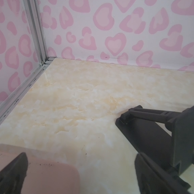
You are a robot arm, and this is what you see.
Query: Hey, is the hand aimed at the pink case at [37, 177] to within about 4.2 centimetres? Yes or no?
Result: No
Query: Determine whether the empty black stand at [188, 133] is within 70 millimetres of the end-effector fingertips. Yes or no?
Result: No
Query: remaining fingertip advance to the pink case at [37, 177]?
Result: 26 millimetres
